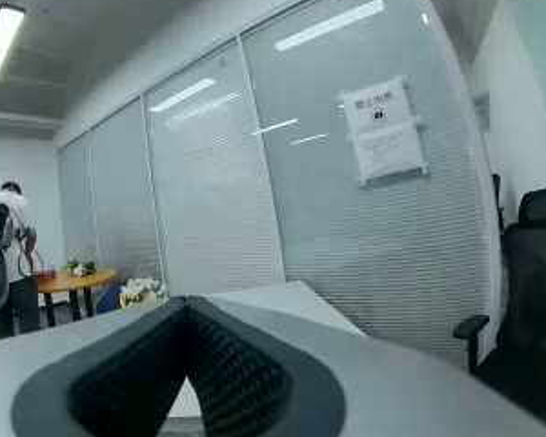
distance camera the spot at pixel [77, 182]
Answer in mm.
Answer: ~3037 mm.
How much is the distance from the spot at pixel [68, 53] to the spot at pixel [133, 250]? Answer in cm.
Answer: ~301.3 cm.
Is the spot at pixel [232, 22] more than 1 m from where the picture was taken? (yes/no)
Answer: Yes.
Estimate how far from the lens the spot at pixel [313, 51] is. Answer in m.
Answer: ~1.517 m.
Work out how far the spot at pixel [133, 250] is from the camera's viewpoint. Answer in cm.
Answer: ~254.7 cm.
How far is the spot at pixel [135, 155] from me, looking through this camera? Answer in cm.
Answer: ~237.4 cm.
